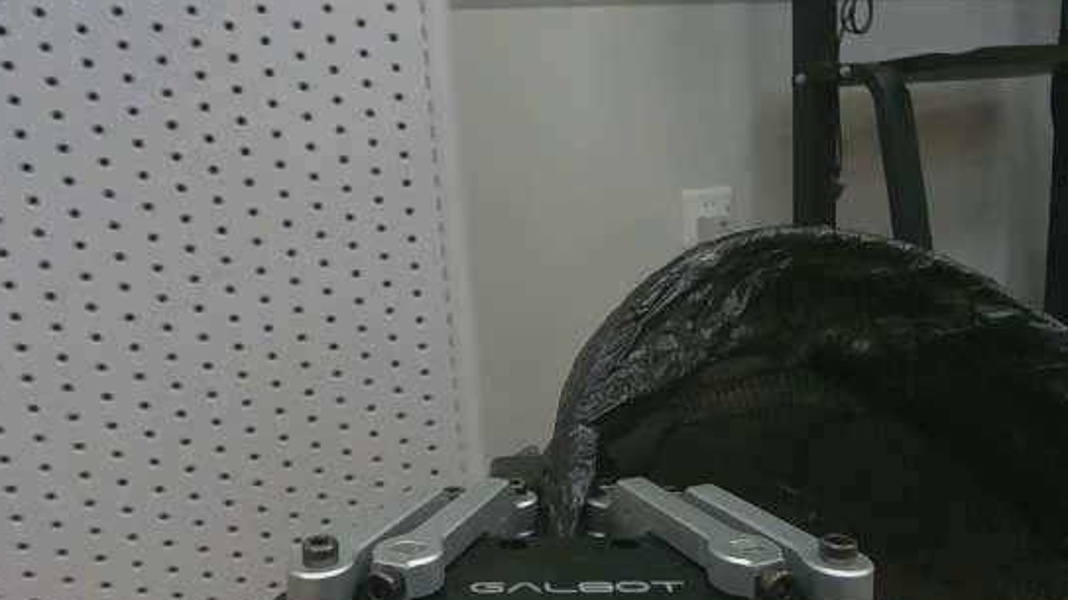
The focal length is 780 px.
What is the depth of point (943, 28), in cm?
121.8
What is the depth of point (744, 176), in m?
1.139
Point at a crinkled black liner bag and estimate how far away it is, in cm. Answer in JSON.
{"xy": [852, 380], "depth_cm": 28.4}
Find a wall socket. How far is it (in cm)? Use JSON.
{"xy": [709, 207], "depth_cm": 111.7}
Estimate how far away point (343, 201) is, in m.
0.430
